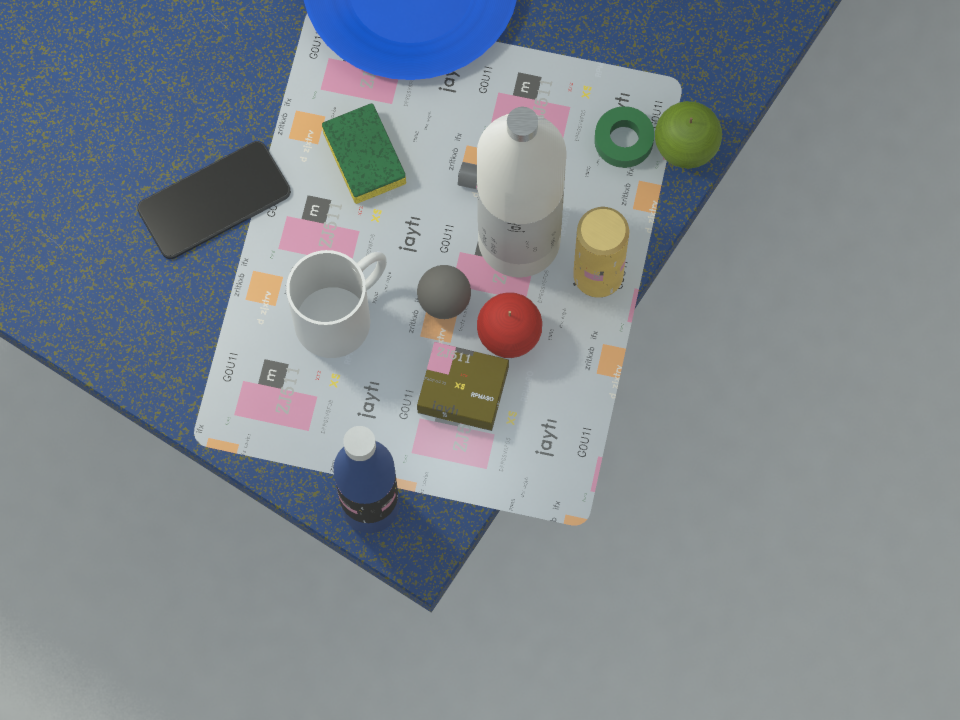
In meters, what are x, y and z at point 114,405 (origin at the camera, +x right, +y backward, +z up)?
(-0.382, -2.691, -0.048)

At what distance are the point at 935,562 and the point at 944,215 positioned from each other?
49.3 centimetres

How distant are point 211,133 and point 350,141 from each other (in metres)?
0.156

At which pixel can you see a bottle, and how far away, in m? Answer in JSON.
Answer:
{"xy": [366, 482], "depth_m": 2.490}

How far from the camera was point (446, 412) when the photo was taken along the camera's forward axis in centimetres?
265.3

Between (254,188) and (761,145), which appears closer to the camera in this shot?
(254,188)

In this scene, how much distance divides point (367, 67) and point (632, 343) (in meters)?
0.831

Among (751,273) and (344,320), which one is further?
(751,273)

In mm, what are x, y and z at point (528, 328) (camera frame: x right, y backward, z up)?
(50, -2651, 32)

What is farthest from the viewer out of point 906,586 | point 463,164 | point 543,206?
point 906,586

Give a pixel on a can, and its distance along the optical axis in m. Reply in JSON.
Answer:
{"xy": [600, 251], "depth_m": 2.595}

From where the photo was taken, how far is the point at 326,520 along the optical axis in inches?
104.16

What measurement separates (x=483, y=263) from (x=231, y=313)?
0.892 ft

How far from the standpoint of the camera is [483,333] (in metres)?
2.660

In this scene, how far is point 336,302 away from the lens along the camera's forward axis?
8.911 feet

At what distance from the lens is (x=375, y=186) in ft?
8.971

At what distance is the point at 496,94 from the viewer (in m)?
2.795

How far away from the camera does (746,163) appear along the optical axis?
3.574 m

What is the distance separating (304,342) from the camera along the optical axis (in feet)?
8.812
